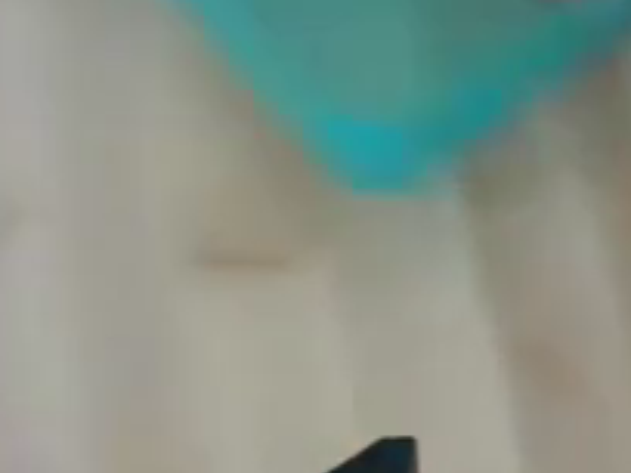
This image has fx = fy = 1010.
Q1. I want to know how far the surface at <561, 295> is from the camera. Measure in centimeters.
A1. 32.7

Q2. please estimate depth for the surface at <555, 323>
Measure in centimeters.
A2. 32.4

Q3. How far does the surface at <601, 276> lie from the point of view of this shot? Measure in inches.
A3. 12.9

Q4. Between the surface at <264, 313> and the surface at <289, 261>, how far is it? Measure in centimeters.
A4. 1.9

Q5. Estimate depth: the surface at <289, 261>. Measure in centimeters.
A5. 33.9

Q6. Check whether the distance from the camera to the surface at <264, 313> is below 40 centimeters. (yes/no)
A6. Yes.

